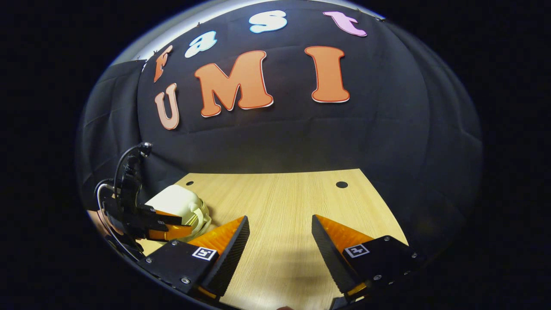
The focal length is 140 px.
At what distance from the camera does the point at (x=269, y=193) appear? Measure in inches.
around 21.7in
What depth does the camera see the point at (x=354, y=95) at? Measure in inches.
around 16.8in
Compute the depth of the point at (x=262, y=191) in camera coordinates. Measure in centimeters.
around 56.4cm
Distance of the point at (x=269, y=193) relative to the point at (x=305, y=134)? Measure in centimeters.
around 31.1cm
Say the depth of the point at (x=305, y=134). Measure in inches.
around 21.6in
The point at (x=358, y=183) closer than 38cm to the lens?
nope
